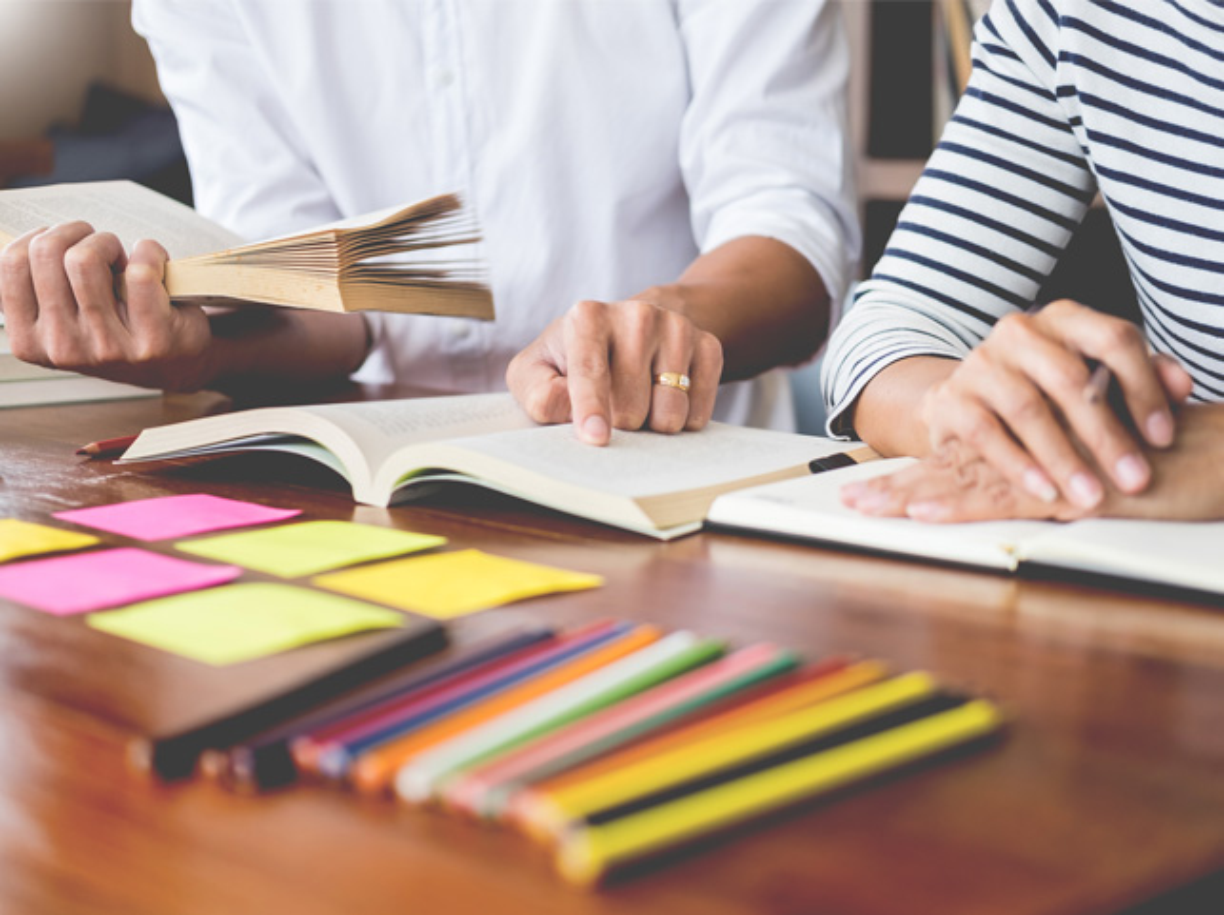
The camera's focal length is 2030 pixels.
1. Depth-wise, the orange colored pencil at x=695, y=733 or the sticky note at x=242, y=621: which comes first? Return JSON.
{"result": "orange colored pencil"}
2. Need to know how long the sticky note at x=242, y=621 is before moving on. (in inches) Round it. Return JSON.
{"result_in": 4}
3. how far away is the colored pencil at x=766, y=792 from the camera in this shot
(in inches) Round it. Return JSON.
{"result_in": 18}
